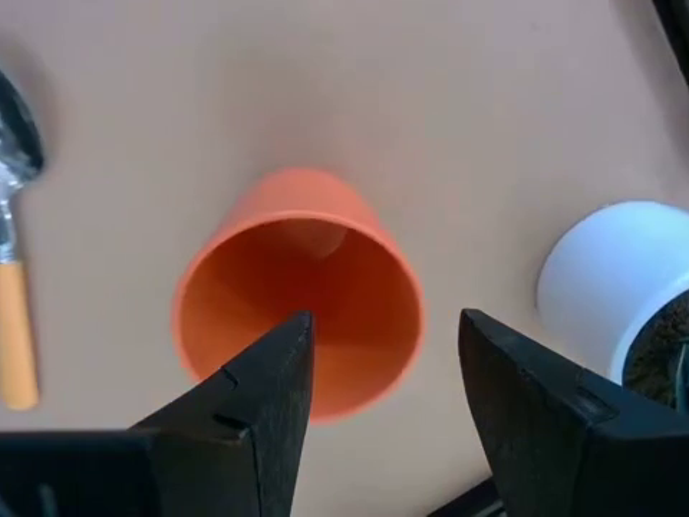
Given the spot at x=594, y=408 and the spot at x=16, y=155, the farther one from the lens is the spot at x=16, y=155.
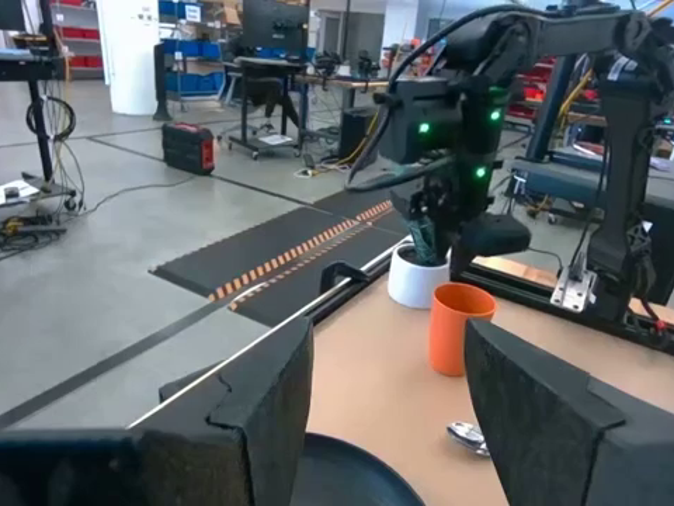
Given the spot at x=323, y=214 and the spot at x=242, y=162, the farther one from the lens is the spot at x=242, y=162.
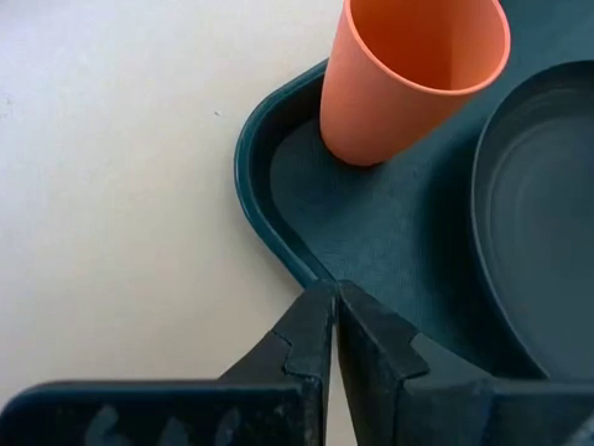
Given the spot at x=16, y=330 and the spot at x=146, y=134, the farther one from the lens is the spot at x=146, y=134.
